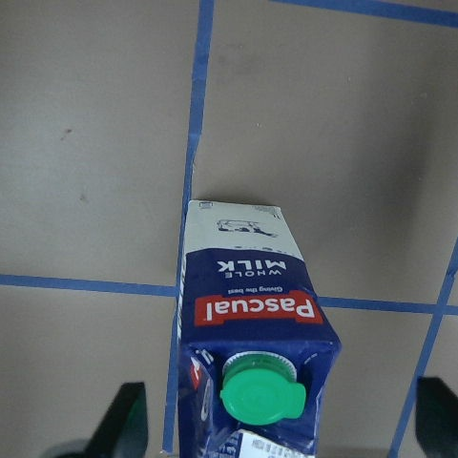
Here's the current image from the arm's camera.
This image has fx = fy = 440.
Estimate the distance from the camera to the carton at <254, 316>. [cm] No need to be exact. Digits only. 20
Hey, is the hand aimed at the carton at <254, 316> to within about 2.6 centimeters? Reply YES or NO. YES.
